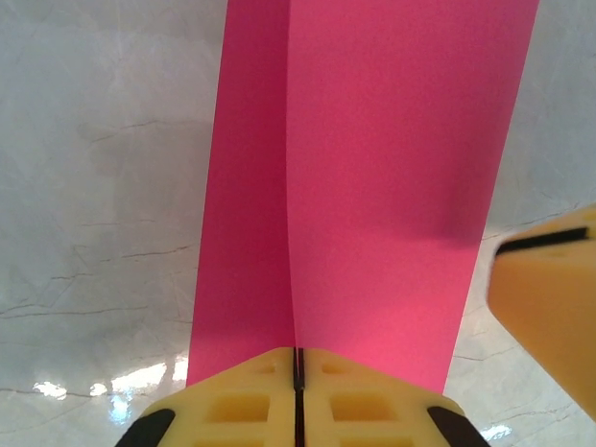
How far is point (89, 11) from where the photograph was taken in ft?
0.294

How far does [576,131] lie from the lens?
148mm

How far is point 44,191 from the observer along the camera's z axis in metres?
0.092

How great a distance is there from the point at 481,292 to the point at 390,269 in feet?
0.160

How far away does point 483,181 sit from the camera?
13.3 centimetres

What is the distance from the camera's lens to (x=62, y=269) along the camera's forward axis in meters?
0.096

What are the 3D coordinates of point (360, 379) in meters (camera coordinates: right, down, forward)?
(0.012, 0.030, 0.072)

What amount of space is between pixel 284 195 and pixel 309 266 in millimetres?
22

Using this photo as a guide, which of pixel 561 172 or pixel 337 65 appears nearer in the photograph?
pixel 337 65

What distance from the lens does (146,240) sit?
0.102 metres

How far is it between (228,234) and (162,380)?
0.159ft

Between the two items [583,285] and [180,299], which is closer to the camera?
[583,285]

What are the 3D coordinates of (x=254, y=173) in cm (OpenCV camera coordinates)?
(-1.2, -1.4, 10.3)

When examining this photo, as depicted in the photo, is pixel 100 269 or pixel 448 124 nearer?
pixel 100 269

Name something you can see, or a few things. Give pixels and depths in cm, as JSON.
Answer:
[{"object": "sheet", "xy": [378, 167], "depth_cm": 11.4}]

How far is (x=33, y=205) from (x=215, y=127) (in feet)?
0.162

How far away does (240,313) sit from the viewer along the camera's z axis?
0.351 ft

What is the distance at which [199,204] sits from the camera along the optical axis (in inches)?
4.15
